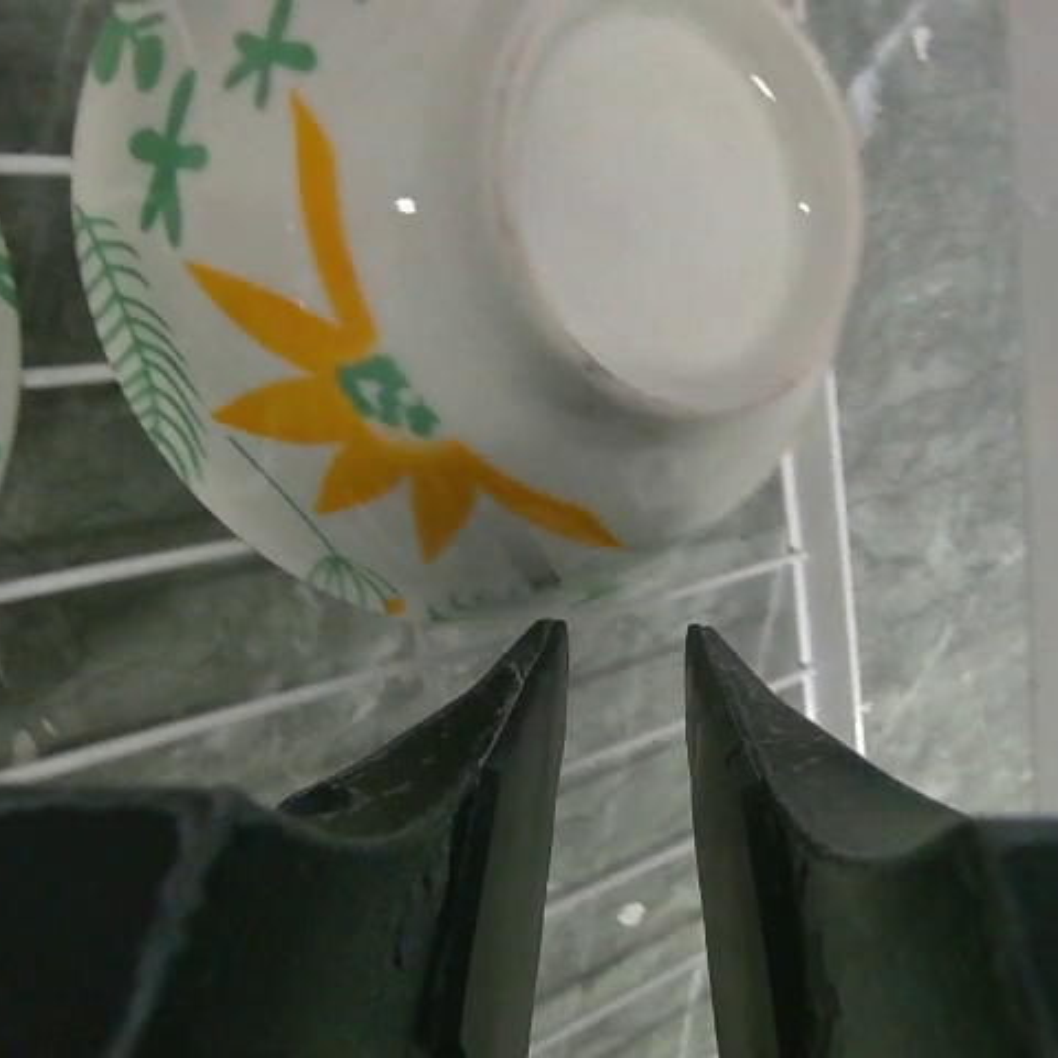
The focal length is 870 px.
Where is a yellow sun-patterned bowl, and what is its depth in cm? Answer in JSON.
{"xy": [466, 285], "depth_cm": 9.1}
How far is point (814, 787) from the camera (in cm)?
8.0
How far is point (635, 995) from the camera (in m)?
0.233
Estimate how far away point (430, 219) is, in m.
0.089
